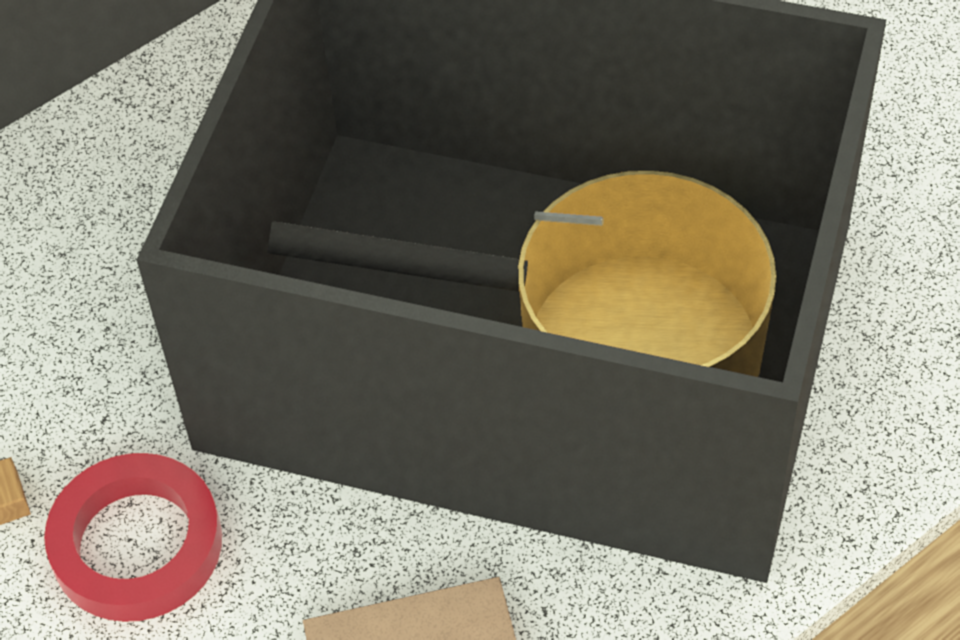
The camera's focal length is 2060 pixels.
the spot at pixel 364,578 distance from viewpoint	4.4 feet.
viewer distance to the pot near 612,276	4.8 feet.
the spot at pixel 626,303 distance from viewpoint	4.8 feet.
